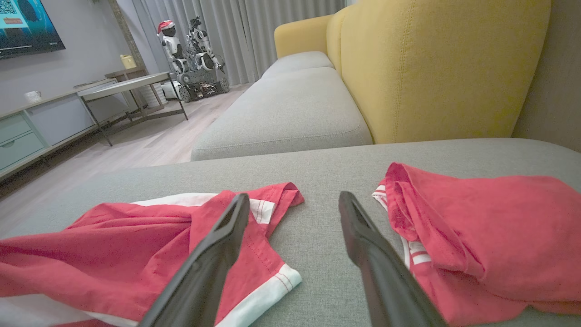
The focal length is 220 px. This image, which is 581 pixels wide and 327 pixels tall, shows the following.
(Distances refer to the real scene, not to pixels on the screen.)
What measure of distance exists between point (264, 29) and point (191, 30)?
101.4 cm

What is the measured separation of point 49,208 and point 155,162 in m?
1.151

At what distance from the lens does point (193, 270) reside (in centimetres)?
6.8

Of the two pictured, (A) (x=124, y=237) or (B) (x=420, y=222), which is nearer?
(B) (x=420, y=222)

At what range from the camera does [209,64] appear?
3110mm

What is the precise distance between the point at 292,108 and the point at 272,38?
3.171m

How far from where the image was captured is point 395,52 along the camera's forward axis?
472mm

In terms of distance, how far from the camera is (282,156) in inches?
17.97

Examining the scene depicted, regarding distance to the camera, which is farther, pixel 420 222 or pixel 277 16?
pixel 277 16

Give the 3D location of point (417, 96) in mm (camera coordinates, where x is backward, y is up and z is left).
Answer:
(-485, 189, -278)

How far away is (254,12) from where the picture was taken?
122.36 inches

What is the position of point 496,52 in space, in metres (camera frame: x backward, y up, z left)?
(-0.416, 0.253, -0.403)

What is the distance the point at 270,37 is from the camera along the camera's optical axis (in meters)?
3.265

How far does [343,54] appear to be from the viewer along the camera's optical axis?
1.246m

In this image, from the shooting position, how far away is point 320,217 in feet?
0.906

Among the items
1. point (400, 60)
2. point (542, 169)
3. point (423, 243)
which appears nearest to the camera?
point (423, 243)

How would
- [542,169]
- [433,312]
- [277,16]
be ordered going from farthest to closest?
1. [277,16]
2. [542,169]
3. [433,312]

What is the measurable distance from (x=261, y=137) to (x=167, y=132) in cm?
178.2

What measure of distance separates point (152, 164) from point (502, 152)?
1.701 metres

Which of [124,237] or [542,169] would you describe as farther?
[542,169]

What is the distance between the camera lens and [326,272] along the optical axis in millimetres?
218

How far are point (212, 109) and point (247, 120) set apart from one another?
2021mm

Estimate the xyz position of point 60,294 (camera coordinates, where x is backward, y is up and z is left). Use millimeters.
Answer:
(-163, -87, 178)
